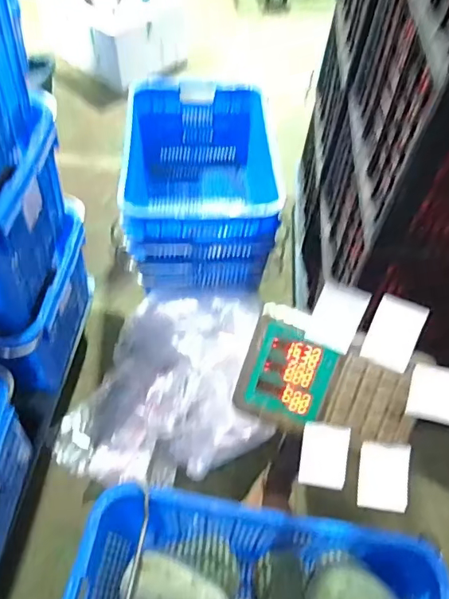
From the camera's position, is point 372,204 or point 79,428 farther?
point 79,428

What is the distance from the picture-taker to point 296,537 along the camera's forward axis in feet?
3.050

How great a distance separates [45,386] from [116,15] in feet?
5.891

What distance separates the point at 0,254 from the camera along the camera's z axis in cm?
80.3

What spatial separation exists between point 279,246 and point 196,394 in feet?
1.505

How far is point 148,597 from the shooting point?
30.09 inches

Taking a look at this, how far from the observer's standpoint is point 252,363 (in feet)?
2.180

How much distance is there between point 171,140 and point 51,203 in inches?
26.35

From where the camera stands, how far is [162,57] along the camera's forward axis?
2187mm

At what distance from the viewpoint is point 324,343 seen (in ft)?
2.109

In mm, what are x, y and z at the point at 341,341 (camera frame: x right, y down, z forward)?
(157, 57, 635)

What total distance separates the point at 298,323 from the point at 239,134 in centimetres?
111.8

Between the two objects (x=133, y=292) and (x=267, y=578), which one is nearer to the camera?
(x=267, y=578)

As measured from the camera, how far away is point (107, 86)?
195.2 centimetres

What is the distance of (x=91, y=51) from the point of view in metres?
2.122

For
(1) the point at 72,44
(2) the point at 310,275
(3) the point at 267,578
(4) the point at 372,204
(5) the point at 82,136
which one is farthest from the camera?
(1) the point at 72,44

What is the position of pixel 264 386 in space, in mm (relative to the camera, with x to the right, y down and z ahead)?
(56, 122, 661)

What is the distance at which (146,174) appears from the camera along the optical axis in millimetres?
1546

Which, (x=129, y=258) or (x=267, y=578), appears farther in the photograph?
(x=129, y=258)

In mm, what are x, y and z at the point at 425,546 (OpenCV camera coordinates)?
(341, 419, 800)

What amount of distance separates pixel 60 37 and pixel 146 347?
5.204 feet

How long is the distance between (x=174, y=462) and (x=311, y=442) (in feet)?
2.085

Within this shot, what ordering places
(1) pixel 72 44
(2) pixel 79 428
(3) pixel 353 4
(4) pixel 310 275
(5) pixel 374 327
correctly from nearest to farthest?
(5) pixel 374 327
(3) pixel 353 4
(2) pixel 79 428
(4) pixel 310 275
(1) pixel 72 44
